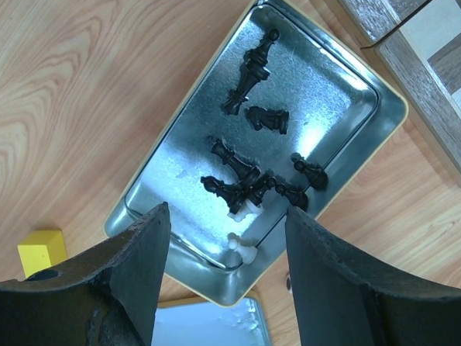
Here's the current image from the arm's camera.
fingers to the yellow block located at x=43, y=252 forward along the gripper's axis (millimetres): 37
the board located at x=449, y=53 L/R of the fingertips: right
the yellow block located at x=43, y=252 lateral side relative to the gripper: left
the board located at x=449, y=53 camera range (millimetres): 209
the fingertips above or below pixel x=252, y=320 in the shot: above
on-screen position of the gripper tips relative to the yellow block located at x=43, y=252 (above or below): above
